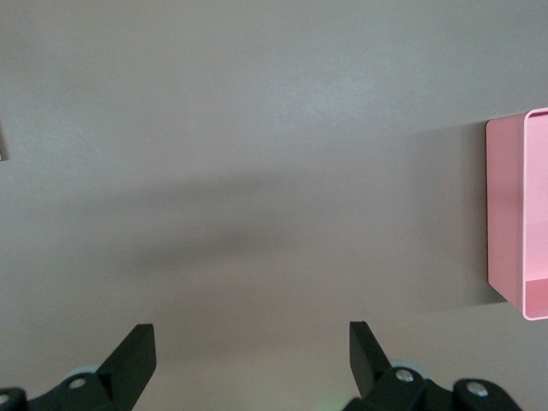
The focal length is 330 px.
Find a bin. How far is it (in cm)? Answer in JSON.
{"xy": [509, 223], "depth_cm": 52.1}
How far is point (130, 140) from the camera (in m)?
0.56
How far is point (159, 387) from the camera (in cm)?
64.8
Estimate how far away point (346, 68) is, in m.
0.53
